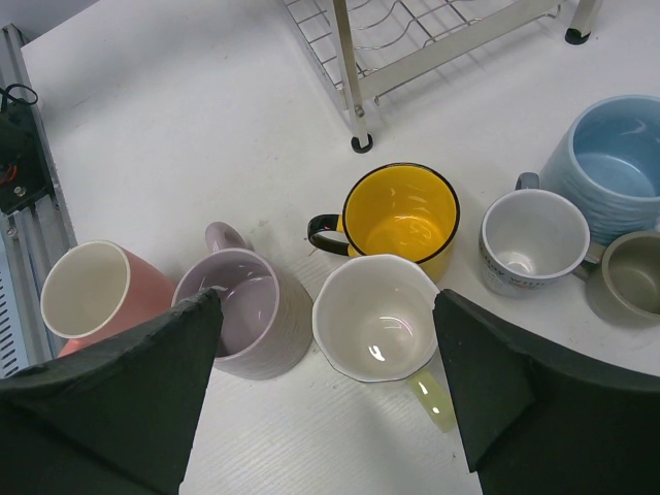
If this photo were flipped top-to-bottom, would the pink mug at (101, 291) be to the left or right of the grey-blue cup?
A. left B. right
A.
To centre the pink mug at (101, 291) in the frame, would a right or left pan of the camera help?
A. left B. right
A.
Which way does the grey-blue cup slide in the picture if it's pulled away from the lilac ceramic mug at (269, 330), left or right?
A. left B. right
B.
